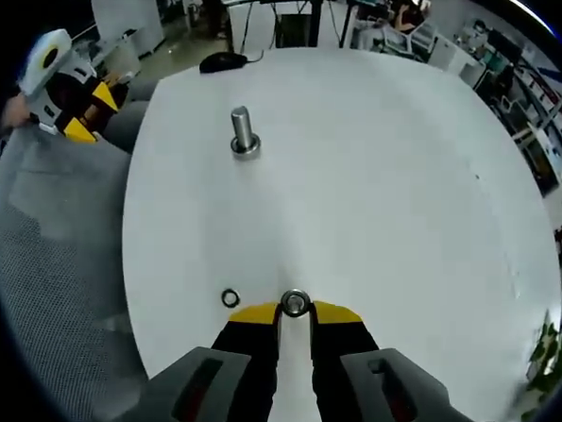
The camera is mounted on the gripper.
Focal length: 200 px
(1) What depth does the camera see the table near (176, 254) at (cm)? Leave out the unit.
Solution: 19.5
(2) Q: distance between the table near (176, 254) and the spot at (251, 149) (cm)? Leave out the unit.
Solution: 14.9
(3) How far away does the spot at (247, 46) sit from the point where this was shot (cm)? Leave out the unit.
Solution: 143.8
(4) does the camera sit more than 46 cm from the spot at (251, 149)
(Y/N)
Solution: N
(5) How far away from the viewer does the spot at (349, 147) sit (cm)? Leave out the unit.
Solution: 25.0
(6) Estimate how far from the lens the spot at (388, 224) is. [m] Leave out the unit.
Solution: 0.205
